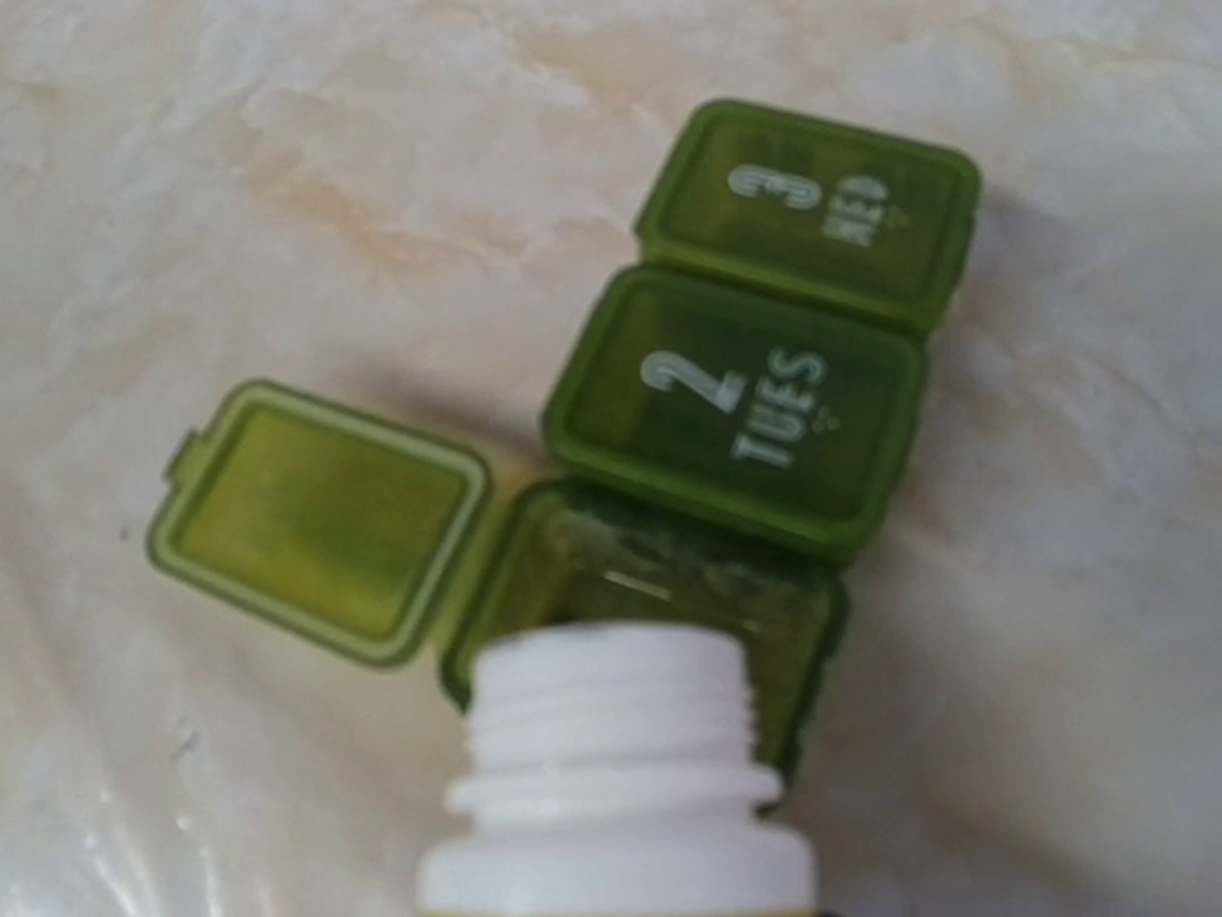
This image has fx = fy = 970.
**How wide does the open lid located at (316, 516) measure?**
2.9 centimetres

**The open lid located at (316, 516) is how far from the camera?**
11.7 centimetres

